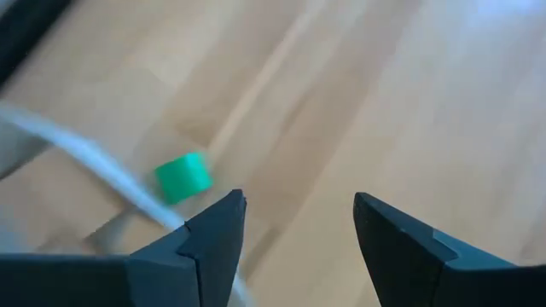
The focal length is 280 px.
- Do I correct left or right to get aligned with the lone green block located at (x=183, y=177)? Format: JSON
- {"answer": "left"}
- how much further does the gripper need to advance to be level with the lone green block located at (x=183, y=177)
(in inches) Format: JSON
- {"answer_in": 3.9}
